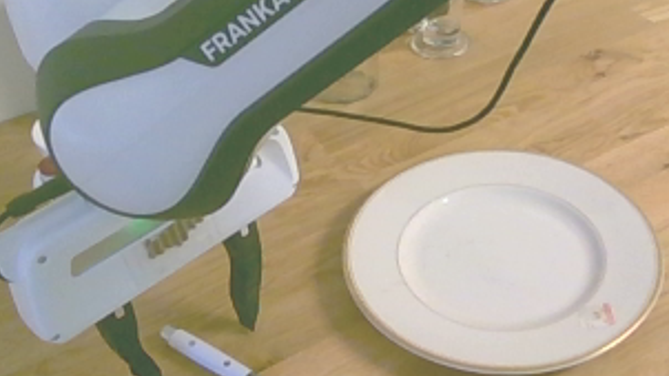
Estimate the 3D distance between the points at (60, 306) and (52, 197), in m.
0.067
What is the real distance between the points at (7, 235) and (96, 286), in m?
0.063
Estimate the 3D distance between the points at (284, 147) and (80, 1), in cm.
19.1
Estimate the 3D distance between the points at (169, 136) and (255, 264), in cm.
29.3
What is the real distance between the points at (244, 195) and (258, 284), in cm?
8.5
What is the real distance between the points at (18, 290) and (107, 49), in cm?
22.2
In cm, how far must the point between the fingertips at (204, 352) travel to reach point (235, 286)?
5.3
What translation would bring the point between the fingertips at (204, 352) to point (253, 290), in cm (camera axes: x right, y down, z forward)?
3.6, -4.6, 0.0
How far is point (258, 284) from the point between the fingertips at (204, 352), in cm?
6.4
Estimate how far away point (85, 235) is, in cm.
50.9
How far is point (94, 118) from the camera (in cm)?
35.6
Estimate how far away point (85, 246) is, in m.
0.515
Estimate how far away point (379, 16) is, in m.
0.322
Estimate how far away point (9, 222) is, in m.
0.486
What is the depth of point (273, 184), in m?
0.608
